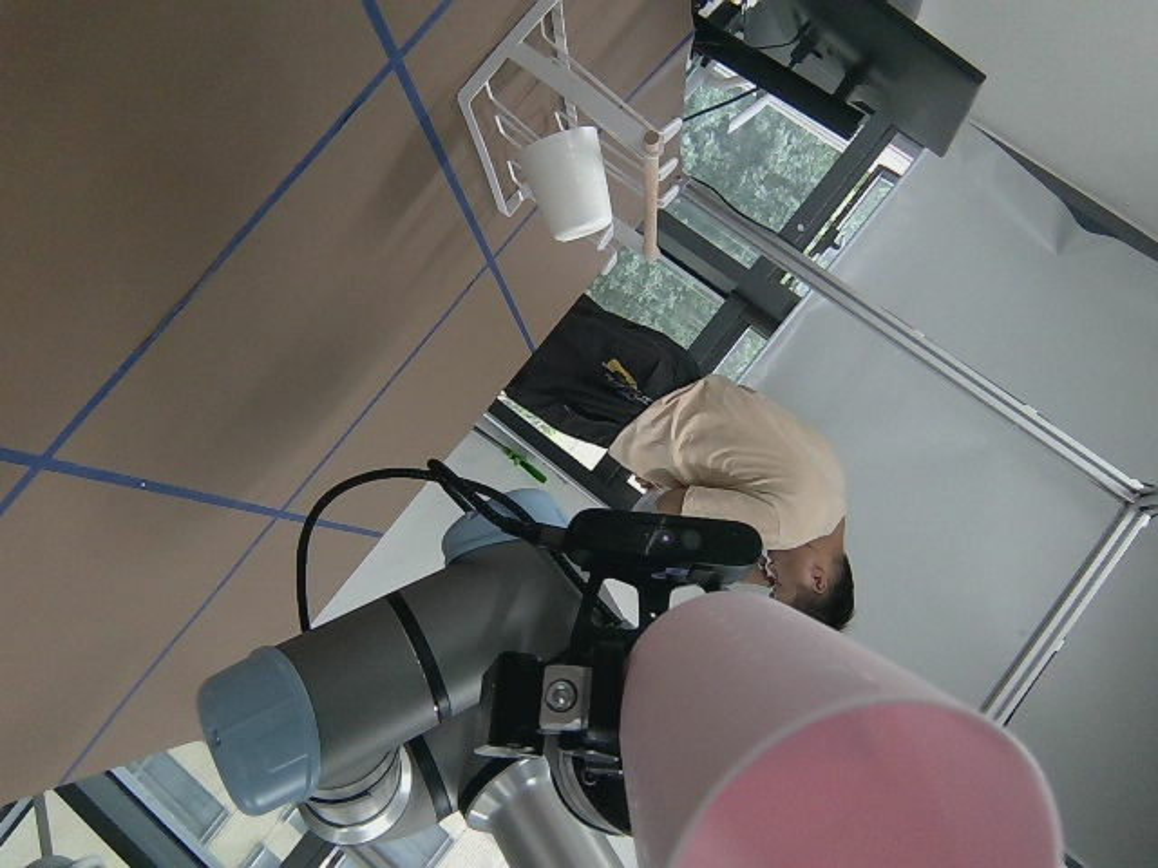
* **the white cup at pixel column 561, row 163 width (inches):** 2.7
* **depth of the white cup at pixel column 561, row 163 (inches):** 28.6
